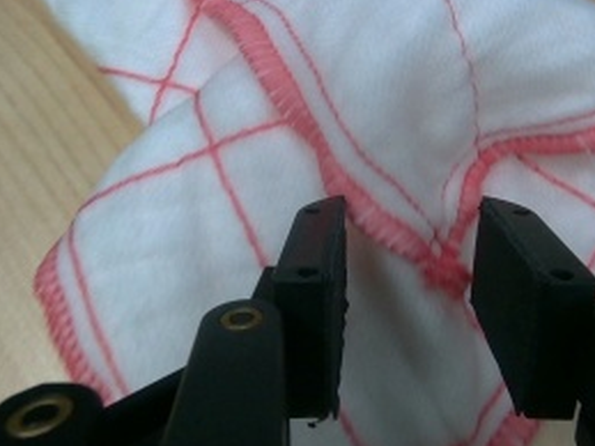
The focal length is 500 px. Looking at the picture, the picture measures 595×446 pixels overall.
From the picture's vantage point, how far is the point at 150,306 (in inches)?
4.12

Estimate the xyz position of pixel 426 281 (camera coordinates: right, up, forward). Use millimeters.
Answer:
(28, -13, 106)

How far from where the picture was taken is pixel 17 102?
0.490 ft

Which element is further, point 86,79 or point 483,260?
point 86,79

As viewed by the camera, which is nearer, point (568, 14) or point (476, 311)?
point (476, 311)

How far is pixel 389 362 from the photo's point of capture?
110 millimetres

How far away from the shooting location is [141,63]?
0.15 meters

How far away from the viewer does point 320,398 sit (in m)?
0.08

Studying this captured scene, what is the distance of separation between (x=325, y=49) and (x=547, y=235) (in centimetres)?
9.3

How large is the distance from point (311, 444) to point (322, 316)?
0.05m

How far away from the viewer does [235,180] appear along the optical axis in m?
0.13

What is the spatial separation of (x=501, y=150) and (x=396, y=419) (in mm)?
78

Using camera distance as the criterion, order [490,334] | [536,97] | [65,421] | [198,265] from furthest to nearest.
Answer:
[536,97] → [198,265] → [490,334] → [65,421]

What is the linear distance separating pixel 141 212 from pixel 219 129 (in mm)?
32

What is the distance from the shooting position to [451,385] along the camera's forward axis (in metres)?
0.11

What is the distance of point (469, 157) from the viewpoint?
0.438 feet

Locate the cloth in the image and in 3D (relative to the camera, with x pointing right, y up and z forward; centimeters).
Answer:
[382,70], at (2.4, 4.4, 14.0)

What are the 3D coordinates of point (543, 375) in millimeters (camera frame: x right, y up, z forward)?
(37, -23, 71)
